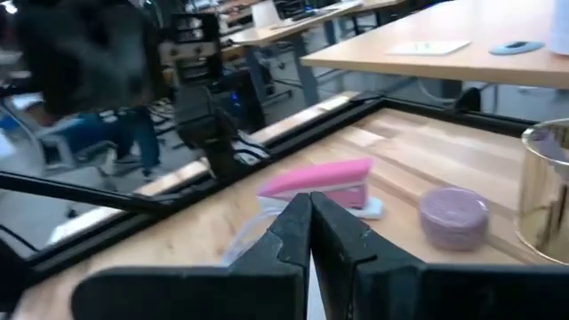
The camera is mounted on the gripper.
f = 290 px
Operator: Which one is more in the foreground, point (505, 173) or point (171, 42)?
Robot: Point (171, 42) is the nearer one.
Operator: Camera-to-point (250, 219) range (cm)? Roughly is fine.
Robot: Point (250, 219) sits about 41 cm away.
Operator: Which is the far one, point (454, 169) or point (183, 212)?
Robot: Point (183, 212), by depth.
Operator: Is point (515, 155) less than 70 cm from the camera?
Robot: Yes
